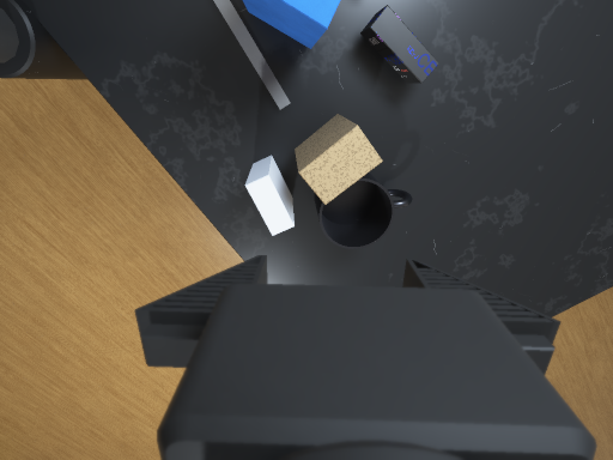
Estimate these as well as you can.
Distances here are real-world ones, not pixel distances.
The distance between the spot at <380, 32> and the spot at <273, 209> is 8.5 inches.
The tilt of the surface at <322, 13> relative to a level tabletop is 0°.
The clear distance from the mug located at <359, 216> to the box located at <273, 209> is 1.2 inches.
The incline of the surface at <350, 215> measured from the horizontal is 0°.
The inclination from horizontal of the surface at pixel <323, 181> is 0°.
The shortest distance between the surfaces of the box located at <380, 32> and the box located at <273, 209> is 7.0 inches.
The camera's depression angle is 66°.
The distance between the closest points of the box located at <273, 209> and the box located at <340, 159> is 1.2 inches.
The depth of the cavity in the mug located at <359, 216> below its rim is 2.8 inches.
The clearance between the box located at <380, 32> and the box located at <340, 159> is 3.3 inches.
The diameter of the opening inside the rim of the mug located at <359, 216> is 3.3 inches.
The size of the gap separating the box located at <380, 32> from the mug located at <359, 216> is 4.5 inches.
